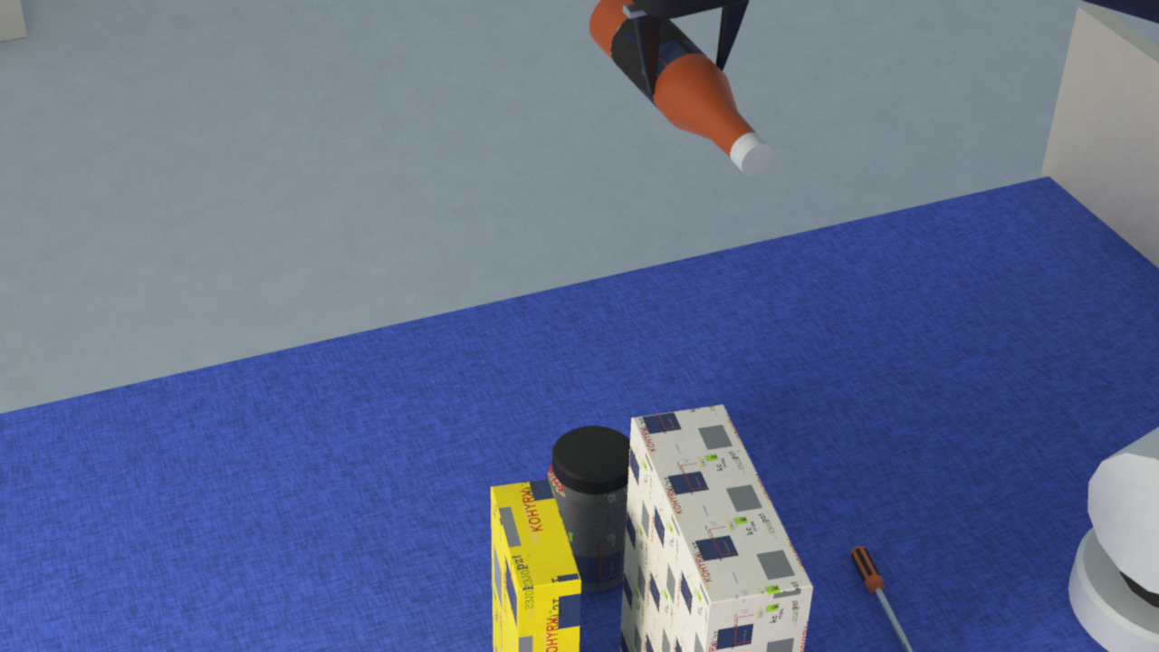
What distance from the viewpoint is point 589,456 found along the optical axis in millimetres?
1114

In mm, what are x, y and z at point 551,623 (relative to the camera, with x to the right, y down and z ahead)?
(-16, 174, 974)

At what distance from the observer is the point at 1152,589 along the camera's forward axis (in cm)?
108.7

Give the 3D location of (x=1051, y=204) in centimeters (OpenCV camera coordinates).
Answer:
(44.7, -11.5, 157.6)

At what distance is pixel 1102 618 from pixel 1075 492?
156 mm

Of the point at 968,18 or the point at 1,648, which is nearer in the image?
the point at 1,648

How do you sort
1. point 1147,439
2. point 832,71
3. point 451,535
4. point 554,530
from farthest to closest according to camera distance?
point 832,71
point 451,535
point 1147,439
point 554,530

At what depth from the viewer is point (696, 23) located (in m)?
3.716

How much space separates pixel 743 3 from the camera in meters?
1.364

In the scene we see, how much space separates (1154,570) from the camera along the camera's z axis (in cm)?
107.9

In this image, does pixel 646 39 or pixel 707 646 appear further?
pixel 646 39

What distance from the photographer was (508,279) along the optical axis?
291.8 cm

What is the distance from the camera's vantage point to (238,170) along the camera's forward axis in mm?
3184

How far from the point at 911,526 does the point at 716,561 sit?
0.363 meters

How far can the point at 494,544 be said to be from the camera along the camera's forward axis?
3.390 feet

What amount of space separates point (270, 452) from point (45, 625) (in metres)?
0.219

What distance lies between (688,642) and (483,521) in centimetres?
31.6
